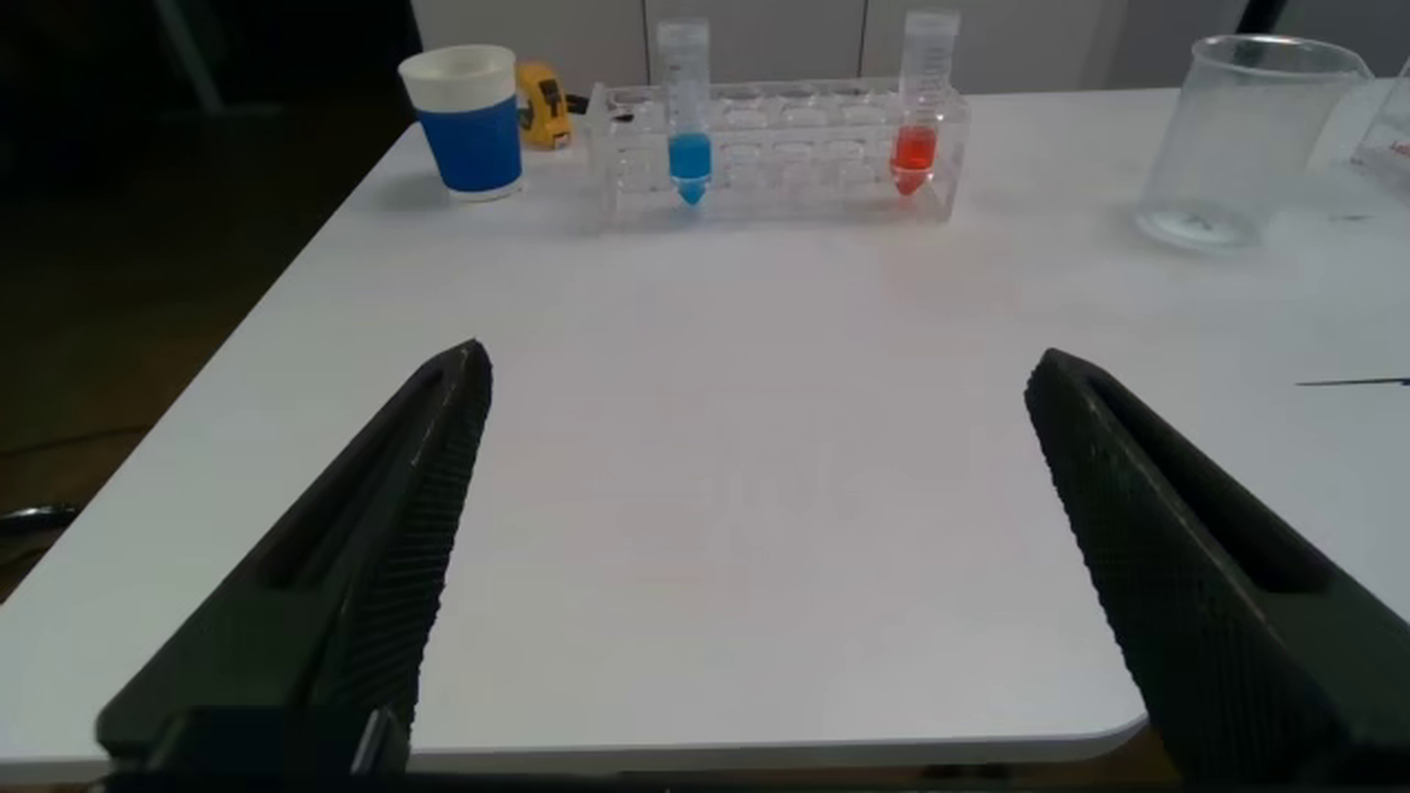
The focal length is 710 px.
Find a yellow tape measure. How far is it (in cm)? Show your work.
Position in the image: (545, 128)
Edge pixels: (541, 61), (545, 145)
Size in the image = √((545 - 541)² + (145 - 61)²) = 84 px
Actual size ≈ 6.6 cm
Depth = focal length · actual size / size in the image = 710 · 6.6 / 84 = 55.8 cm
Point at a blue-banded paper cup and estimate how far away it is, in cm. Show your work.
Position in the image: (457, 78)
Edge pixels: (456, 48), (465, 199)
Size in the image = √((465 - 456)² + (199 - 48)²) = 151 px
Actual size ≈ 10.6 cm
Depth = focal length · actual size / size in the image = 710 · 10.6 / 151 = 49.8 cm
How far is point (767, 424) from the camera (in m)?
0.33
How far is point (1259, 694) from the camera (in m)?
0.07
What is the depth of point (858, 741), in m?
0.21
